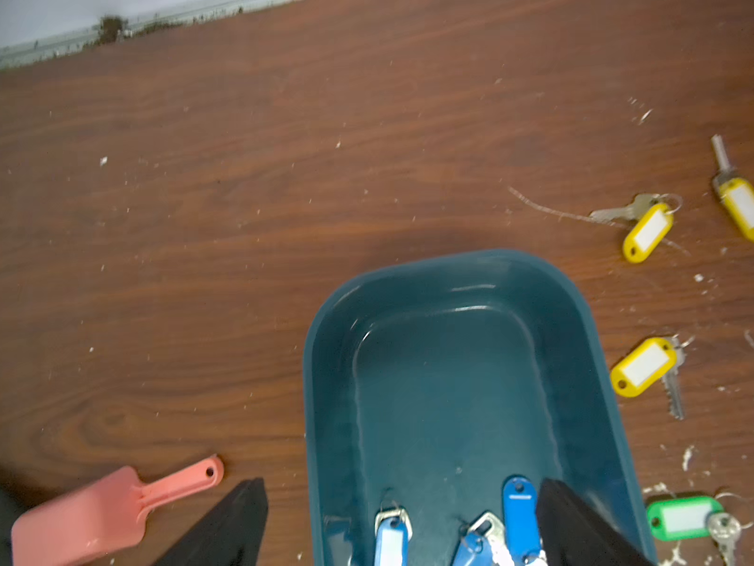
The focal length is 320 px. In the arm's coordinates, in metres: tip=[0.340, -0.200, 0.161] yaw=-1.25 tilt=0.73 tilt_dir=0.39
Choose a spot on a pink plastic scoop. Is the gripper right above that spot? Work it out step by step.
Pink plastic scoop: pixel (112, 510)
Spot straight below the gripper: (408, 428)
Offset right in the picture: about -0.213 m
Offset up in the picture: about -0.051 m
Picture right, in the arm's axes = (cos(yaw), sin(yaw)) = (cos(-1.25), sin(-1.25)) = (0.315, -0.949)
Picture up, in the arm's axes = (-sin(yaw), cos(yaw)) = (0.949, 0.315)
Move = offset right * picture right + offset up * picture up = -0.213 * (0.315, -0.949) + (-0.051) * (0.949, 0.315) = (-0.115, 0.186) m
New position = tip + move = (0.340, -0.200) + (-0.115, 0.186) = (0.225, -0.014) m
Length of the move = sqrt((-0.115)^2 + 0.186^2) = 0.219 m
Lined up (within 0.02 m)? 0.219 >= 0.02, so no
